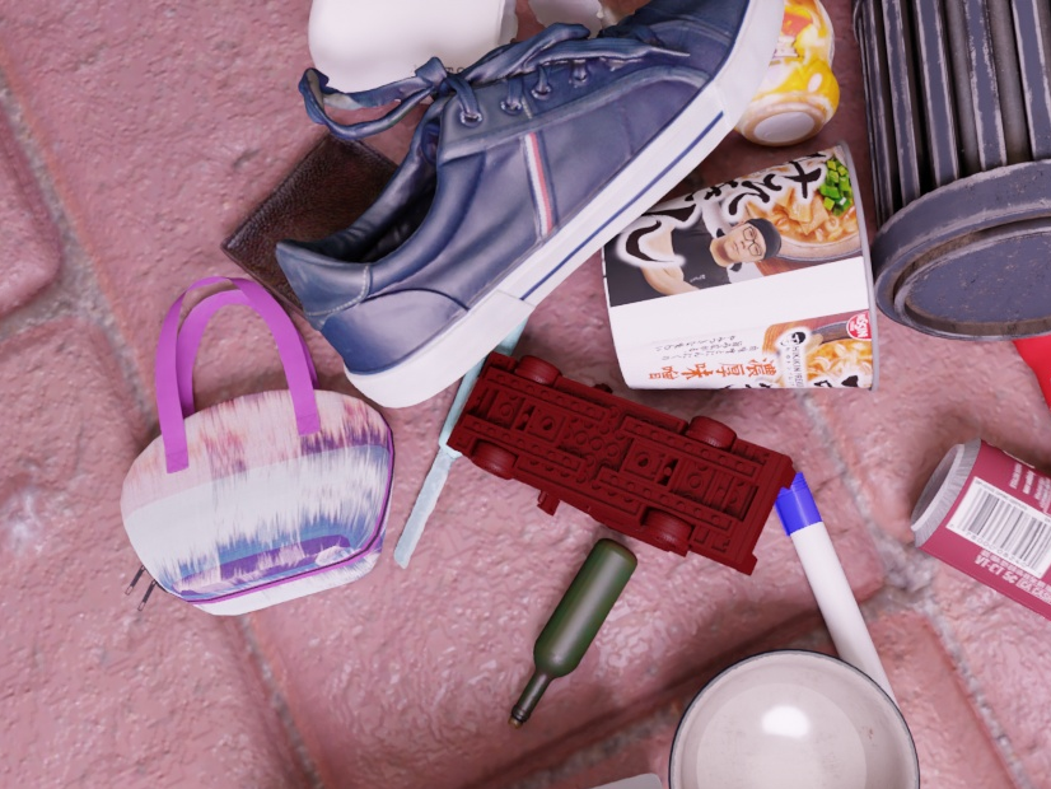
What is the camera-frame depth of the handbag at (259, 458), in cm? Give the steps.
Opposite edges: (238, 277), (238, 614)
Actual span across the view ≈ 17.2 cm
Span in the image = 614 - 277 = 337 px
Focal length ≈ 1170 px
Depth = focal length · actual span / span in the image = 1170 · 17.2 / 337 = 59.7 cm
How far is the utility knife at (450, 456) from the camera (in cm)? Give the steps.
Opposite edges: (518, 324), (399, 565)
Actual span across the view ≈ 14.3 cm
Span in the image = √((518 - 399)² + (565 - 324)²) = 269 px
Depth = focal length · actual span / span in the image = 1170 · 14.3 / 269 = 62.2 cm
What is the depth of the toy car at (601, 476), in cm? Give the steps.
Opposite edges: (463, 407), (769, 516)
Actual span across the view ≈ 16.3 cm
Span in the image = √((769 - 463)² + (516 - 407)²) = 325 px
Depth = focal length · actual span / span in the image = 1170 · 16.3 / 325 = 58.7 cm
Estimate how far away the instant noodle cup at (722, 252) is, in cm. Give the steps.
Opposite edges: (601, 271), (871, 271)
Actual span across the view ≈ 13.5 cm
Span in the image = 871 - 601 = 270 px
Depth = focal length · actual span / span in the image = 1170 · 13.5 / 270 = 58.5 cm
